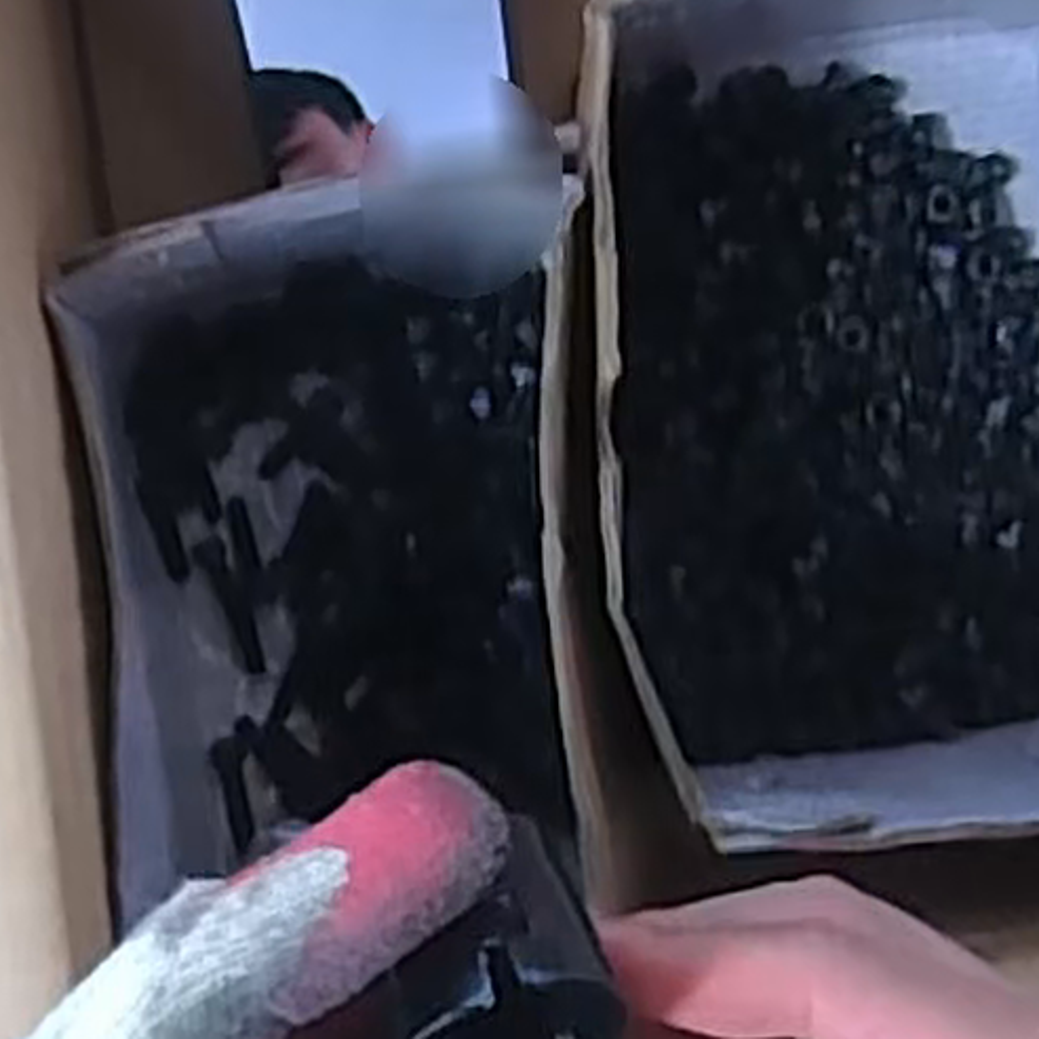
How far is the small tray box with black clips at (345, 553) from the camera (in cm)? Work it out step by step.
Edge pixels: (258, 195), (258, 853)
Real size ≈ 17.3 cm
Apparent size = 853 - 195 = 658 px
Focal length ≈ 1610 px
Depth = focal length × real size / apparent size = 1610 × 17.3 / 658 = 42.3 cm
